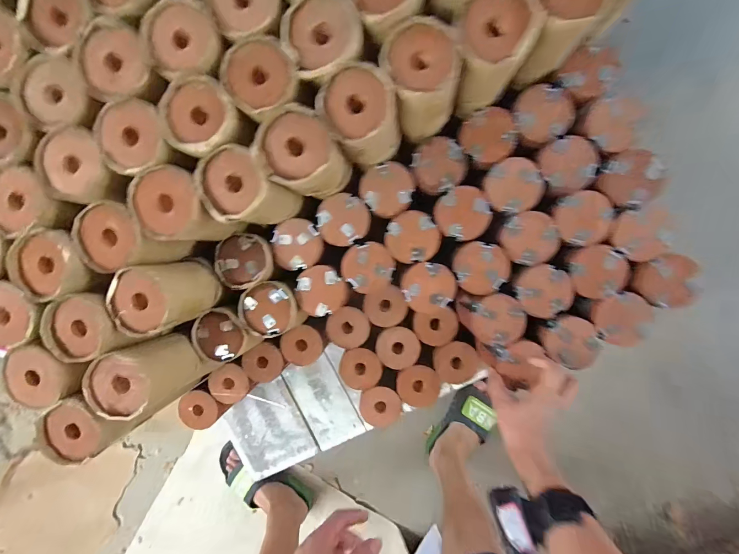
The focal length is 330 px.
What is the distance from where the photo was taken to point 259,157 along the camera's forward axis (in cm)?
38.0

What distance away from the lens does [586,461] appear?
2.891ft

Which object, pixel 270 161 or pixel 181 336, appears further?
pixel 181 336

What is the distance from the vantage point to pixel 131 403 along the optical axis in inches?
16.49

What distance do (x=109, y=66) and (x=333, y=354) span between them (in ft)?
1.87

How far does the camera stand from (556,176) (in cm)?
47.0

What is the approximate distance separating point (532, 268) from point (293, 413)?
56.5 cm

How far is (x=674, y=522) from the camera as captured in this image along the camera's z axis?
76.8 centimetres

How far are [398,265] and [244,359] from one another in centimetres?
34.6

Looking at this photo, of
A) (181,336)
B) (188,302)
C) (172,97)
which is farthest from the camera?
(181,336)

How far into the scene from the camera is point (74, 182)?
404 millimetres

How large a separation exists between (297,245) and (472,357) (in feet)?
1.19

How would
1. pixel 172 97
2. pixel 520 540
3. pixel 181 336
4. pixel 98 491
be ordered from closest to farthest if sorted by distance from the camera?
pixel 520 540
pixel 172 97
pixel 181 336
pixel 98 491

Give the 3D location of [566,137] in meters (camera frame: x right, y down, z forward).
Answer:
(0.283, -0.200, 0.474)

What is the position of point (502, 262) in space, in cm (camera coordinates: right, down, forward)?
(19.5, -2.1, 48.6)

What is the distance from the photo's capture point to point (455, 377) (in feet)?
1.95

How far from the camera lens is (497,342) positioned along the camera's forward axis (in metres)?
0.50

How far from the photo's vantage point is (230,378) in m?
0.64

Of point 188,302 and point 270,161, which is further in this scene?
point 188,302

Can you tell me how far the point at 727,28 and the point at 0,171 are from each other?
1.58 m

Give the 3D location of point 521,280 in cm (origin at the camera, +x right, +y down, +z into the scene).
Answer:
(22.1, 0.5, 48.3)

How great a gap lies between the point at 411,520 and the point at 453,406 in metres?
0.44
